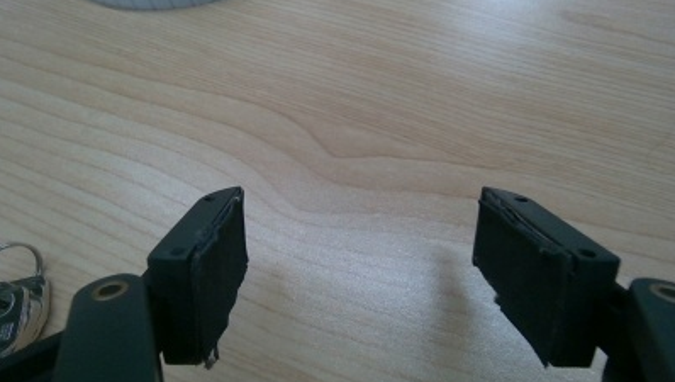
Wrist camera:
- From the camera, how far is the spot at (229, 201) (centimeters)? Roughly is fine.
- Approximately 9 cm
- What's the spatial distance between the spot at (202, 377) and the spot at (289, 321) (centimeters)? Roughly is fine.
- Approximately 3 cm
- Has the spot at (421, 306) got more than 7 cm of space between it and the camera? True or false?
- True
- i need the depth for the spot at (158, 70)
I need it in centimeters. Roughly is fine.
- Approximately 16 cm
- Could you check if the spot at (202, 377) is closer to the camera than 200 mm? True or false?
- True
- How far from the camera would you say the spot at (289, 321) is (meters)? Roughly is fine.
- Approximately 0.11 m
